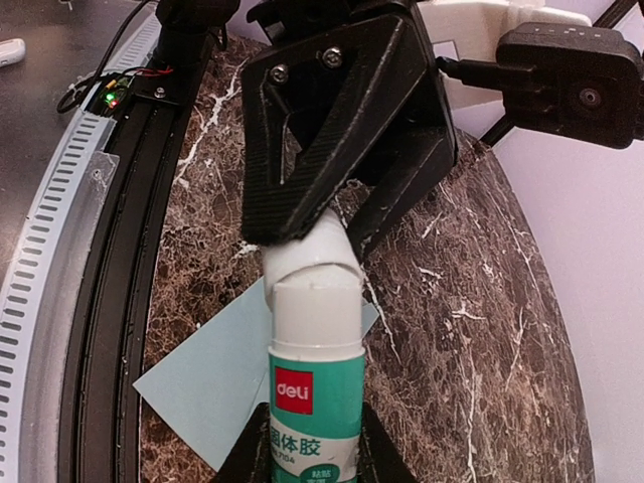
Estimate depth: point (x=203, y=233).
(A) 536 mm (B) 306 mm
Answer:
(B) 306 mm
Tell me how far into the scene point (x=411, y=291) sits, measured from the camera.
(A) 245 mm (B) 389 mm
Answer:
(B) 389 mm
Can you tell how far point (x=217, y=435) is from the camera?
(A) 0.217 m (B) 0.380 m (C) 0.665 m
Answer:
(A) 0.217 m
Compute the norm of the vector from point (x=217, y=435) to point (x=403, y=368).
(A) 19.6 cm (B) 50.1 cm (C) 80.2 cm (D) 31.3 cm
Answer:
(A) 19.6 cm
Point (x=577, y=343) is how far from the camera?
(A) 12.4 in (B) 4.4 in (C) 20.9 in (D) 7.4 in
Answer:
(C) 20.9 in
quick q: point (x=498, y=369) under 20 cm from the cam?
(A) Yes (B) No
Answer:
(B) No
